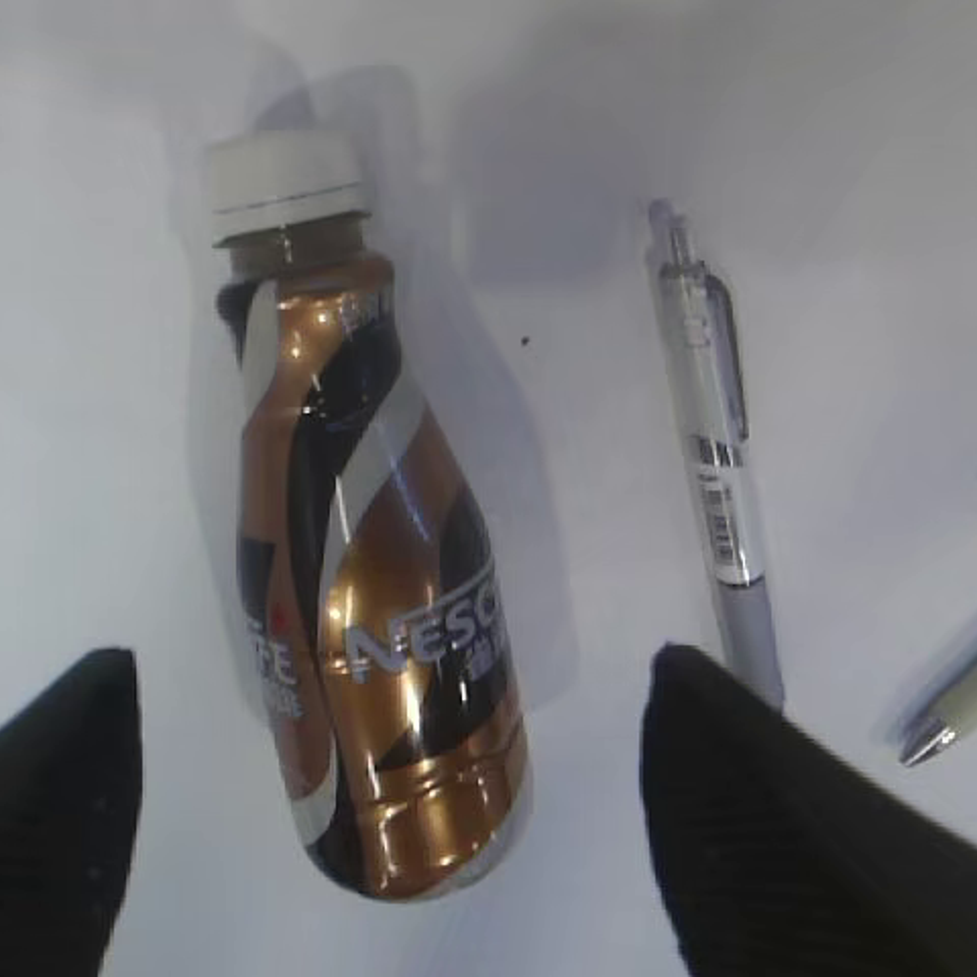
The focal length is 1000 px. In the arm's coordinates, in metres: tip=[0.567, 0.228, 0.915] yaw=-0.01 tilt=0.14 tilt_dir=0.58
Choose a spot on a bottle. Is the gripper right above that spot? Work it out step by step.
Bottle: pixel (367, 579)
Going straight down, the gripper lands at: (340, 500)
Error right in the picture: about 0.004 m
Error up in the picture: about -0.015 m
Picture right, in the arm's axes = (cos(yaw), sin(yaw)) = (cos(-0.01), sin(-0.01)) = (1.000, -0.010)
Picture up, in the arm's axes = (-sin(yaw), cos(yaw)) = (0.010, 1.000)
Move = error right * picture right + error up * picture up = 0.004 * (1.000, -0.010) + (-0.015) * (0.010, 1.000) = (0.004, -0.015) m
New position = tip + move = (0.567, 0.228) + (0.004, -0.015) = (0.571, 0.213) m
Distance to move = sqrt(0.004^2 + (-0.015)^2) = 0.016 m
Lined up (within 0.02 m)? 0.016 < 0.02, so yes
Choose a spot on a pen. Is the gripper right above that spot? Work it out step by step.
Pen: pixel (697, 324)
Going straight down, the gripper lands at: (340, 500)
Error right in the picture: about 0.088 m
Error up in the picture: about 0.027 m
Picture right, in the arm's axes = (cos(yaw), sin(yaw)) = (cos(-0.01), sin(-0.01)) = (1.000, -0.010)
Picture up, in the arm's axes = (-sin(yaw), cos(yaw)) = (0.010, 1.000)
Move = error right * picture right + error up * picture up = 0.088 * (1.000, -0.010) + 0.027 * (0.010, 1.000) = (0.088, 0.026) m
New position = tip + move = (0.567, 0.228) + (0.088, 0.026) = (0.655, 0.254) m
Distance to move = sqrt(0.088^2 + 0.026^2) = 0.092 m
Lined up (within 0.02 m)? 0.092 >= 0.02, so no
